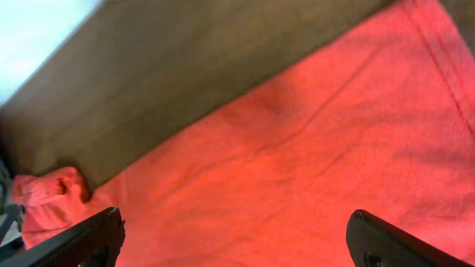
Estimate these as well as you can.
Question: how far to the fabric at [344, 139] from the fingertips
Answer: That's about 11.8 centimetres.

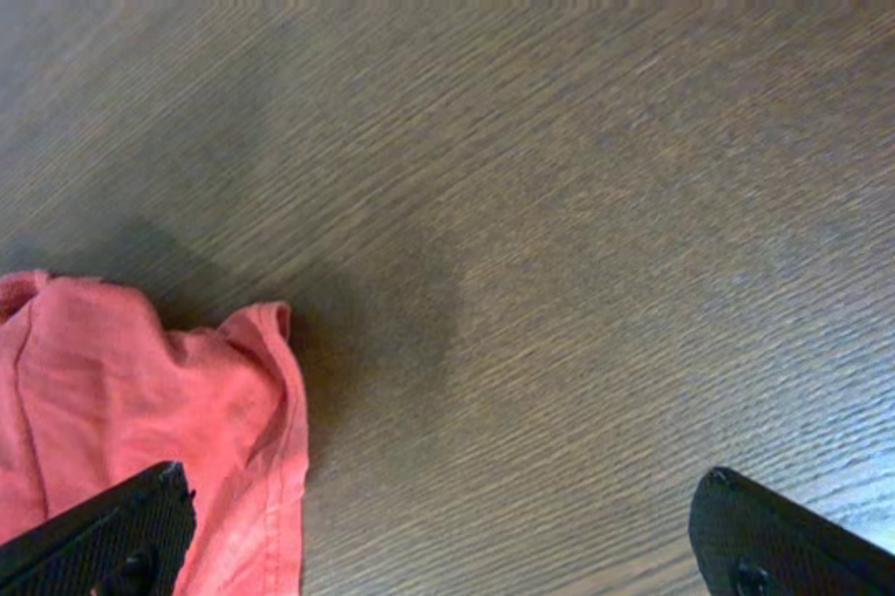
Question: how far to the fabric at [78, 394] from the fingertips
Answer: That's about 18.7 centimetres.

